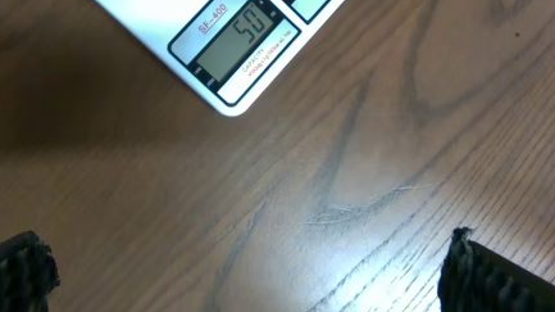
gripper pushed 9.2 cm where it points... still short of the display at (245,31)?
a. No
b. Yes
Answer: b.
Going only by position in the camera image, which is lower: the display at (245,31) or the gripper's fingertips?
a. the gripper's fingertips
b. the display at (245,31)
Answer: a.
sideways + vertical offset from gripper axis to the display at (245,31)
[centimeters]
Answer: left by 0.3 cm and up by 0.4 cm
